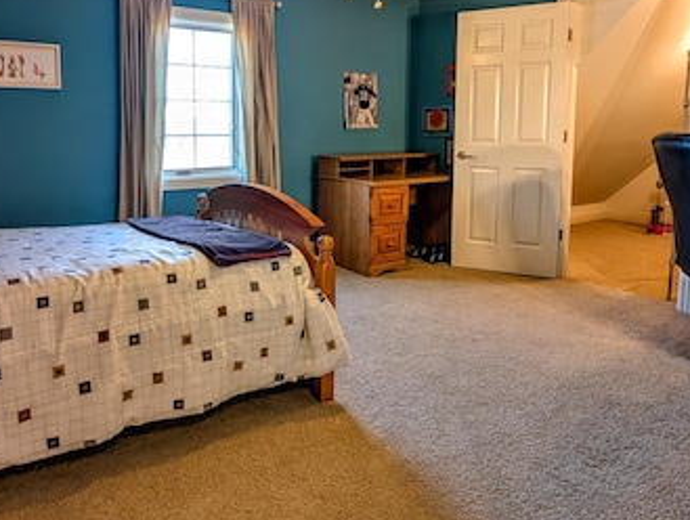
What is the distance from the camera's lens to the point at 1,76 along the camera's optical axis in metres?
2.99

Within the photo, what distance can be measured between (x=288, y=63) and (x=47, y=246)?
2.74 metres

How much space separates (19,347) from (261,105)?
113 inches

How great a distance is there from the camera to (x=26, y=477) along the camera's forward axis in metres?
1.89

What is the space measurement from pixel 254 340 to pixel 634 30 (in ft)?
15.0

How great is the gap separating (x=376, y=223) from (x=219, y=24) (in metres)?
2.03

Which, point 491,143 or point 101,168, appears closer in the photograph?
point 101,168

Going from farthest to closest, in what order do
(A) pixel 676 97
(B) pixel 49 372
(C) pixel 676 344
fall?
(A) pixel 676 97, (C) pixel 676 344, (B) pixel 49 372

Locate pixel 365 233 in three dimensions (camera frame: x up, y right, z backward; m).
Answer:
(0.25, 0.13, -4.42)

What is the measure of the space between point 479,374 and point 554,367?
15.9 inches

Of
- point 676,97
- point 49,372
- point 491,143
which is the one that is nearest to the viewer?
point 49,372

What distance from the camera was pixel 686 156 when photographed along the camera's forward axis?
8.36 feet

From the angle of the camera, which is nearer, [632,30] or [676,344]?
[676,344]

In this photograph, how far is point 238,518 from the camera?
1802 mm

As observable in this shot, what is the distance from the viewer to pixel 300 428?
7.61 feet

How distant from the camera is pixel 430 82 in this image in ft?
17.1

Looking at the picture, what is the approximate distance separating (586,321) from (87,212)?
333cm

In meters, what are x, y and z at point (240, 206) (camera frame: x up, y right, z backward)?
(0.31, -0.60, -2.93)

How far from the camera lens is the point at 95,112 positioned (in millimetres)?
3418

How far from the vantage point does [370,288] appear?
13.6 feet

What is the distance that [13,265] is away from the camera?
1.98 metres

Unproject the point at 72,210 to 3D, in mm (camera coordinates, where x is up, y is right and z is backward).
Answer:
(347, -1902, -3469)

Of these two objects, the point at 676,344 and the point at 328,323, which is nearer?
the point at 328,323
